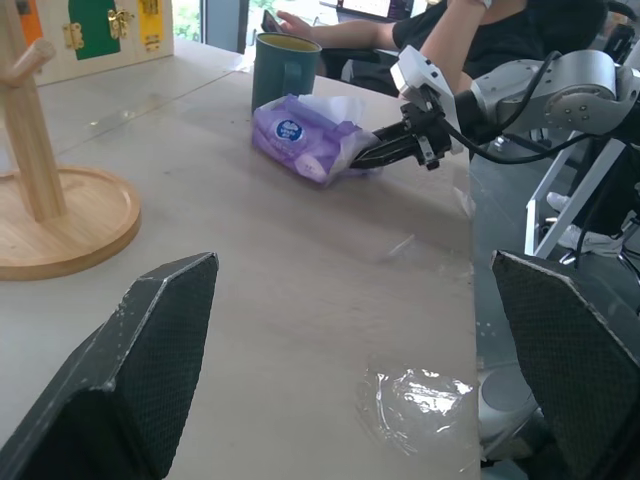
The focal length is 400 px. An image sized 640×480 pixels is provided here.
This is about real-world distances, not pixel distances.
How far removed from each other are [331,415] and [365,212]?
0.205 metres

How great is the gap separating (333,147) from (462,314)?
0.187 meters

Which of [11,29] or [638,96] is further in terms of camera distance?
[638,96]

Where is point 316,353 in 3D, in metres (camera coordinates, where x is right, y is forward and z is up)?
(-0.003, 0.235, -0.065)

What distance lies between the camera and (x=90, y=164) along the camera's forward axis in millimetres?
343

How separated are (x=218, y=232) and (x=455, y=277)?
19.2 cm

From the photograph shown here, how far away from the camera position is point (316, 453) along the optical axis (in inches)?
7.45

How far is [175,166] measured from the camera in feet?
1.205

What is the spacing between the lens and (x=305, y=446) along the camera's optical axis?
191mm

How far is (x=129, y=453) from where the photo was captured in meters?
0.061

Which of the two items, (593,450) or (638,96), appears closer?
(593,450)

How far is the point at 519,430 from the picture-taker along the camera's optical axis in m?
0.346

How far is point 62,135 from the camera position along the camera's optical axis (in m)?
0.370

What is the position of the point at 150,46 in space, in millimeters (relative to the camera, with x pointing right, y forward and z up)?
(-245, 556, 284)

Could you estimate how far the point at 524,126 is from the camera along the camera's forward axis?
1.181ft

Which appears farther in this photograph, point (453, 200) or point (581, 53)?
point (453, 200)

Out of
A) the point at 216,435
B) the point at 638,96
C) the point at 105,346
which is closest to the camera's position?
the point at 105,346

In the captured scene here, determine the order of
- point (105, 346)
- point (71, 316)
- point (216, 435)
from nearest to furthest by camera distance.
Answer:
point (105, 346) < point (216, 435) < point (71, 316)

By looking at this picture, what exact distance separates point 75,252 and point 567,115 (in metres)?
0.398

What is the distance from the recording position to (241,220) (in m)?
0.322

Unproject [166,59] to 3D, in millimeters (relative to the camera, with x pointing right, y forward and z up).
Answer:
(-236, 592, 282)

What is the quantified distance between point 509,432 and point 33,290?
1.269ft

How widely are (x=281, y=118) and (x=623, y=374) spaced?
1.182ft
